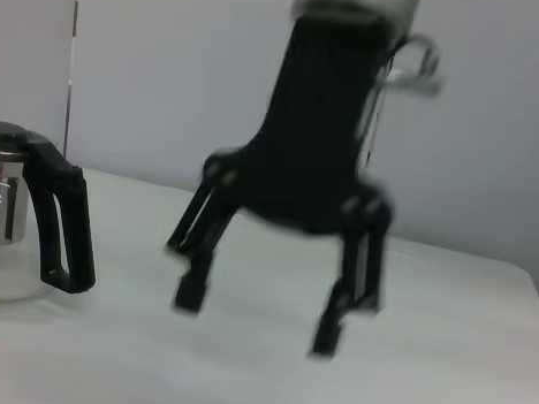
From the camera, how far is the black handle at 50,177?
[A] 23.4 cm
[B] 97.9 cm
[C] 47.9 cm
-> C
